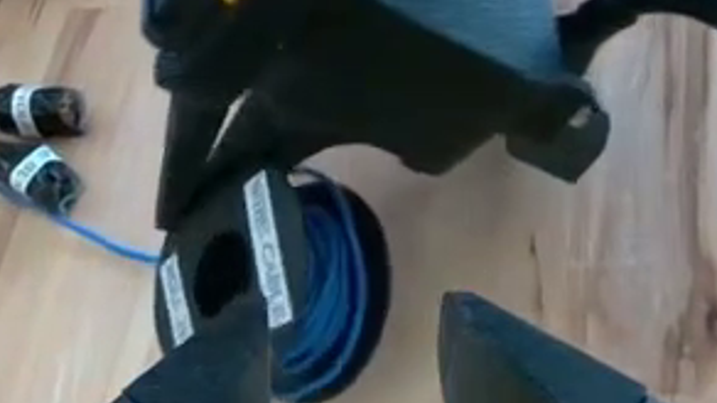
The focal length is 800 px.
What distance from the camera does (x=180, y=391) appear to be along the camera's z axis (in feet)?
0.240

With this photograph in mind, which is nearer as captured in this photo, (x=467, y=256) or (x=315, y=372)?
(x=315, y=372)

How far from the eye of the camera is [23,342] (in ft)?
0.915

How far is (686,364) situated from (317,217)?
0.109m

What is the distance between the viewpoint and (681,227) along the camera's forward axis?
9.65 inches

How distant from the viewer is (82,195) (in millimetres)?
302

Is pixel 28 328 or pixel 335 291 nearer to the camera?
pixel 335 291

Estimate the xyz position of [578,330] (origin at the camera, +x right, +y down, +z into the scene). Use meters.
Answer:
(0.063, 0.037, 0.238)

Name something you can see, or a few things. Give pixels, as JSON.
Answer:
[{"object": "wire", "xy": [111, 242]}]

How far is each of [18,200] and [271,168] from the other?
0.458 feet

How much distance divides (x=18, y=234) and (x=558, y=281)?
20.2 centimetres

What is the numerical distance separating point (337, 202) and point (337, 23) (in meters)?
0.075

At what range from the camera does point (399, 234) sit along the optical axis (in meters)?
0.264

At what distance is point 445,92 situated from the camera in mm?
165

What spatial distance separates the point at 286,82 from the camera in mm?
181

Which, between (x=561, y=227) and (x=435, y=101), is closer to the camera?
(x=435, y=101)

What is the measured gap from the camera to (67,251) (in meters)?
0.292

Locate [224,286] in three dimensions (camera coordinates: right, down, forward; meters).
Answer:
(-0.040, 0.025, 0.230)
